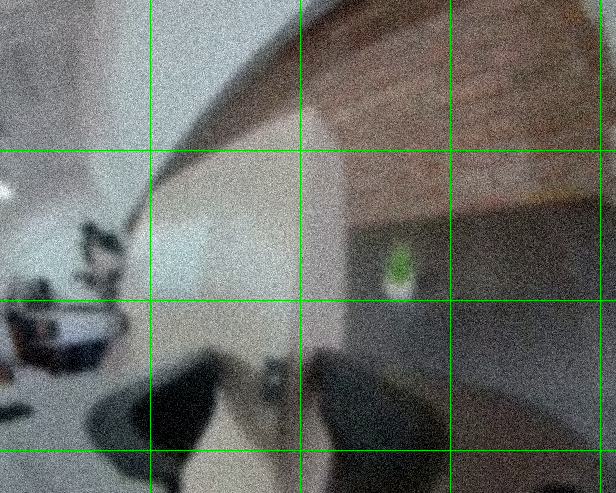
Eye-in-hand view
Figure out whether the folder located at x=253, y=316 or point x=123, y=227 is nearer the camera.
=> folder located at x=253, y=316
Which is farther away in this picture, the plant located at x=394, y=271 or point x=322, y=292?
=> plant located at x=394, y=271
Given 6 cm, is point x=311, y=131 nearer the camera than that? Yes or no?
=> No.
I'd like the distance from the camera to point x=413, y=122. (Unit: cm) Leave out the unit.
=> 56.0
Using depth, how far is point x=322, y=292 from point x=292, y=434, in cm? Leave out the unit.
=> 6.6
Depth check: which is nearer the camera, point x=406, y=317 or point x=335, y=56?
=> point x=406, y=317
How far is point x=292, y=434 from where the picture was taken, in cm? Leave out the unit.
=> 8.1
